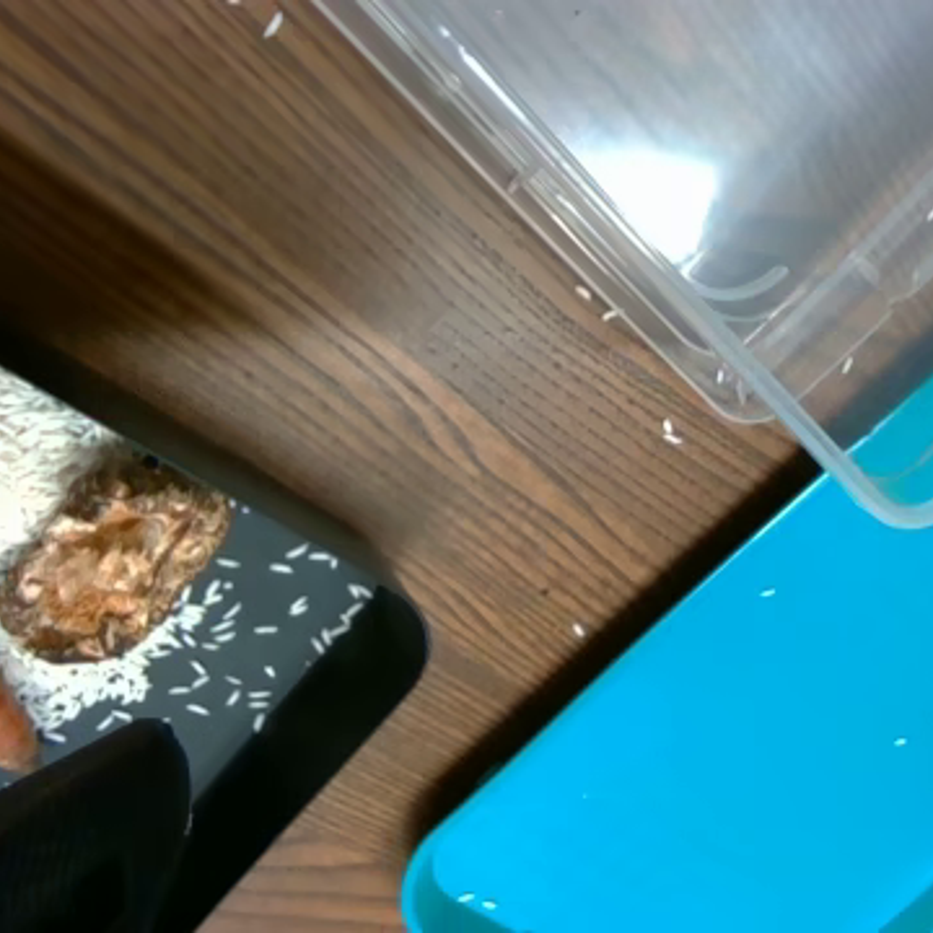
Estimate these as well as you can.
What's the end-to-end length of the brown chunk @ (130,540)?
~6.3cm
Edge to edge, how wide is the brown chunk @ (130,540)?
~3.6cm
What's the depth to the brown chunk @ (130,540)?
~21.8cm
